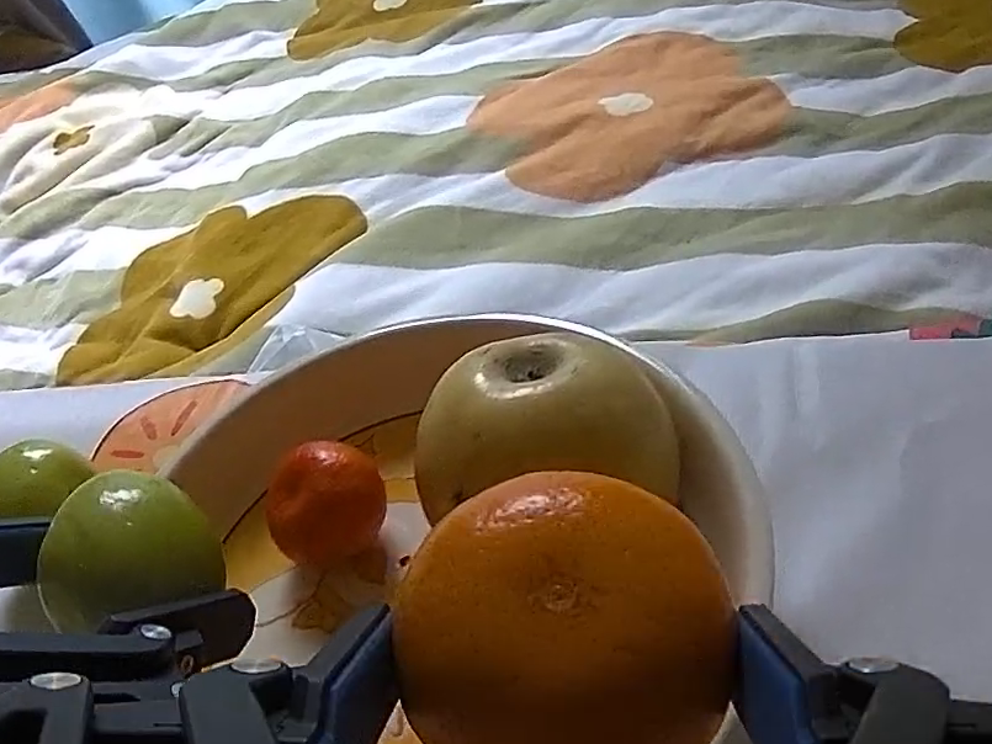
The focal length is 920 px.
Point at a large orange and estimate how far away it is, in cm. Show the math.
Location: (565, 634)
Edges: (394, 633), (733, 652)
Apparent size = sqrt((733 - 394)^2 + (652 - 633)^2) = 340 px
Actual size ≈ 4.7 cm
Depth = focal length * actual size / apparent size = 920 * 4.7 / 340 = 12.7 cm
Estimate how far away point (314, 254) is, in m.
0.74
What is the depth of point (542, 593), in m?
0.12
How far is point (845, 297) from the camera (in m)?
0.57
